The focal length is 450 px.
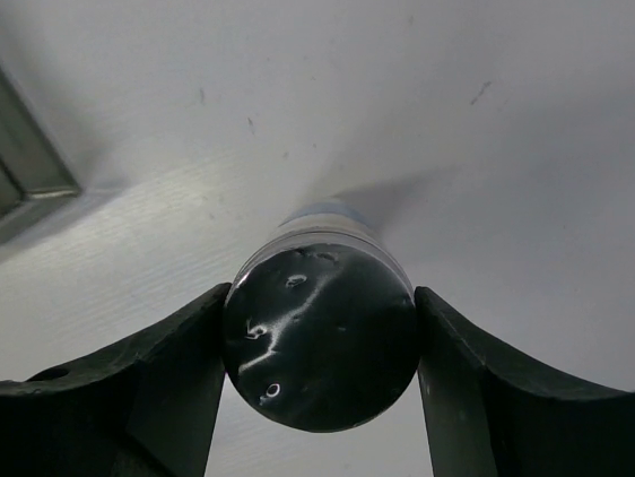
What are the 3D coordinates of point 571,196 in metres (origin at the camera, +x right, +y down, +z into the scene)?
(0.172, -0.029, 0.291)

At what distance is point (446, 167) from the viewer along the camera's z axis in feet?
0.95

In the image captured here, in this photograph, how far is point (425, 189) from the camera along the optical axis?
11.56 inches

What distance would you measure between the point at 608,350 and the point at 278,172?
266 mm

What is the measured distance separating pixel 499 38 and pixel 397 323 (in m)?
0.24

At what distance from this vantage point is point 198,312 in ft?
0.38

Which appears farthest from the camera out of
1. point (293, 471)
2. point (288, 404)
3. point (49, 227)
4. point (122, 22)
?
point (293, 471)

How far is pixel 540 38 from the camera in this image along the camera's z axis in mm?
278

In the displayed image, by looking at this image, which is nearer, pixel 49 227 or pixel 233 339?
pixel 233 339

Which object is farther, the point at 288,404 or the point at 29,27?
the point at 29,27

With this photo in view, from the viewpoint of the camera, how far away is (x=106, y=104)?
0.29 metres

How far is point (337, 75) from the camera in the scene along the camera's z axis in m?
0.28

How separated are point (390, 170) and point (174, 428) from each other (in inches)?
8.98

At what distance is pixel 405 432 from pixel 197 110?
26.7cm

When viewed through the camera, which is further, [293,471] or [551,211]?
[293,471]

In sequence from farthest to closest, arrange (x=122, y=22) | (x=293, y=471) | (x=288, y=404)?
(x=293, y=471) > (x=122, y=22) > (x=288, y=404)

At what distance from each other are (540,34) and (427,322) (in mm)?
247

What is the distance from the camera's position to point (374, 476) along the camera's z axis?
327mm

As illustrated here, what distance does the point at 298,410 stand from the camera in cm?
12.4

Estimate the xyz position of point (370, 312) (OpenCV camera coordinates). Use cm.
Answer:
(1.5, 2.0, 12.2)

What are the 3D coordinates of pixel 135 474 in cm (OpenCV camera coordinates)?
(-3.2, 4.1, 7.9)

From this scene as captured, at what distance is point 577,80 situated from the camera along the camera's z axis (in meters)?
0.28

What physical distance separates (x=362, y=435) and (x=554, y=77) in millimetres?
281
